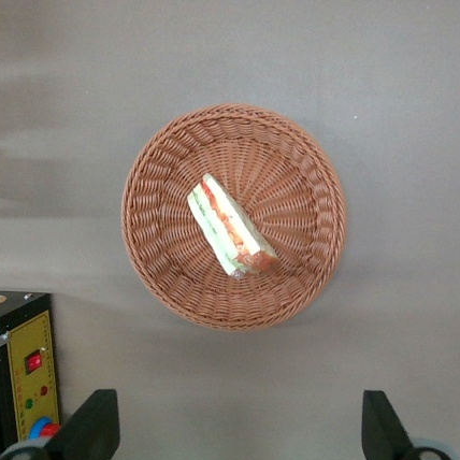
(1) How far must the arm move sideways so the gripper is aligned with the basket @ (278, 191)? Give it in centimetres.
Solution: Right: 2cm.
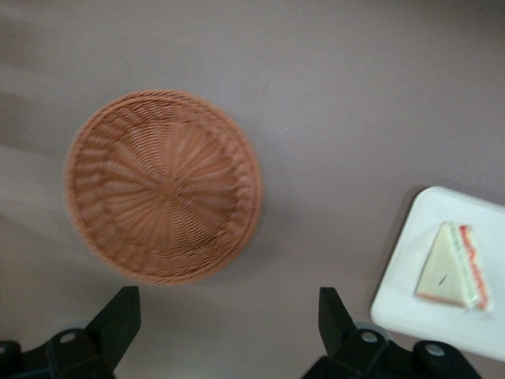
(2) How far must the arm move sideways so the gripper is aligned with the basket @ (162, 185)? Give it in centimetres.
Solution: Left: 14cm.
